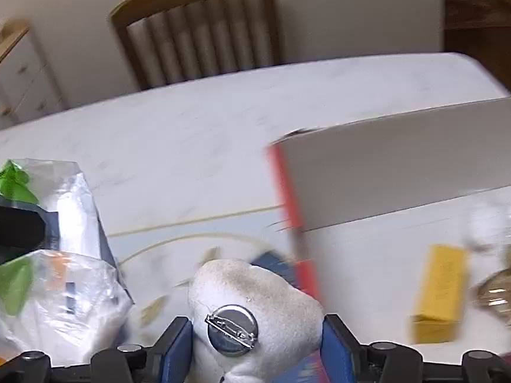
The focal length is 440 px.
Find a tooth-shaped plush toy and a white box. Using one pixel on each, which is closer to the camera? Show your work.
Tooth-shaped plush toy: pixel (261, 327), depth ≈ 13.3 cm
White box: pixel (372, 192), depth ≈ 38.9 cm
Compare the depths: 13.3 < 38.9
Closer to the camera: tooth-shaped plush toy
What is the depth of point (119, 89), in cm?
134.4
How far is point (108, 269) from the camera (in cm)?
19.0
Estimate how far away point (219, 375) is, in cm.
13.2
